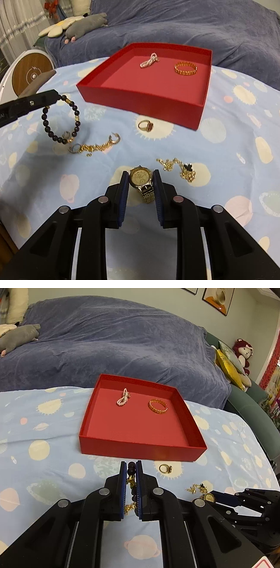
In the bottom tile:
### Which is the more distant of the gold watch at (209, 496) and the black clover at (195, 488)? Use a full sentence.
Measured from the camera, the farther of the gold watch at (209, 496) and the black clover at (195, 488) is the black clover.

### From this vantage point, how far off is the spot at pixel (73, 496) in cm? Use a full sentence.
The camera sees the spot at pixel (73, 496) at a depth of 16.2cm.

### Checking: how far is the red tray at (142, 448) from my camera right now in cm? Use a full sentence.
Along the camera's viewing axis, the red tray at (142, 448) is 22.3cm out.

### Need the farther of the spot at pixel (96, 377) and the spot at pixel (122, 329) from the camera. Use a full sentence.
Of the spot at pixel (96, 377) and the spot at pixel (122, 329), the camera is farther from the spot at pixel (122, 329).

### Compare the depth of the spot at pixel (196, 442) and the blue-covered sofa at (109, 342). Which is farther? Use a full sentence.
When the spot at pixel (196, 442) and the blue-covered sofa at (109, 342) are compared by camera distance, the farther is the blue-covered sofa at (109, 342).

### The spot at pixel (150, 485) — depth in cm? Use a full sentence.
The spot at pixel (150, 485) appears at a camera distance of 8.6cm.

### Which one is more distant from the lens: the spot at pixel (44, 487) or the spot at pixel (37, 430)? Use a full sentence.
In terms of distance to the camera, between the spot at pixel (44, 487) and the spot at pixel (37, 430) the larger belongs to the spot at pixel (37, 430).

